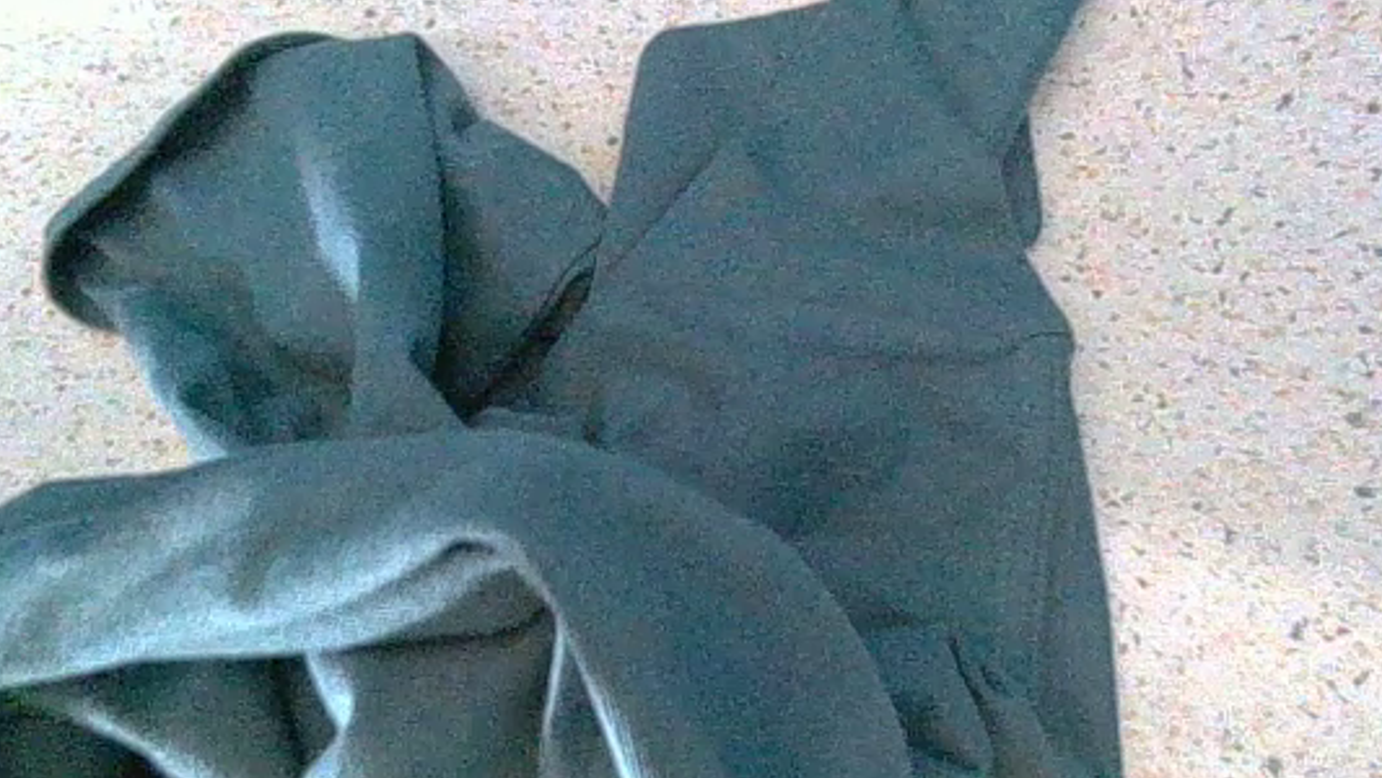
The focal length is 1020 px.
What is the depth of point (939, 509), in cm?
23.6
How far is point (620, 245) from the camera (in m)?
0.253
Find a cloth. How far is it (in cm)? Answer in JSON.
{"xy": [639, 538], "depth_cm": 14.9}
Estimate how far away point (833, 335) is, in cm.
22.9
